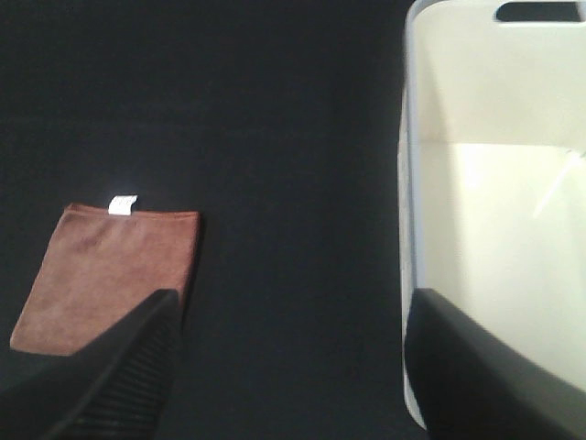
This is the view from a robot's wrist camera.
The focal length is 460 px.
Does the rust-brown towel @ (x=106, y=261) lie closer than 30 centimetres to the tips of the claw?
Nope.
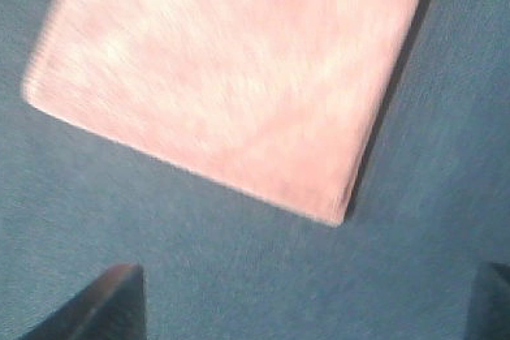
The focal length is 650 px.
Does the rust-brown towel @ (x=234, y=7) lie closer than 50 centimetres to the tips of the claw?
Yep.
